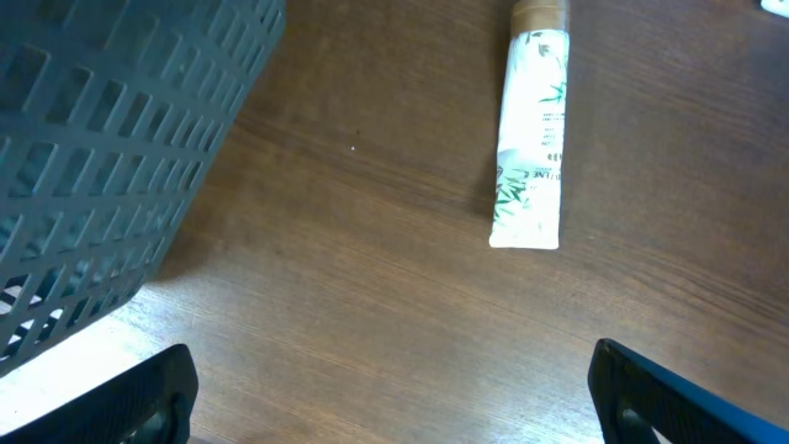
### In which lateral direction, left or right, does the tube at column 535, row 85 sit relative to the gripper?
right

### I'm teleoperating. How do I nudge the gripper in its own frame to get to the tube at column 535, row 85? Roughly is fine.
right: 12 cm, up: 3 cm and forward: 28 cm

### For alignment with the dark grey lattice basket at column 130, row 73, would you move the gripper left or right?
left

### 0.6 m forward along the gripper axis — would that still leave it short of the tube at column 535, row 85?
no

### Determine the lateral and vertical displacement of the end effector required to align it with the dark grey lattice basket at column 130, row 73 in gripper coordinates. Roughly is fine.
left: 13 cm and up: 5 cm

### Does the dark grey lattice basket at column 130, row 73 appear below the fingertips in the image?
no

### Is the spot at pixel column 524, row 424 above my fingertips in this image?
no

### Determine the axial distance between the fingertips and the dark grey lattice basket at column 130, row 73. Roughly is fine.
14 cm

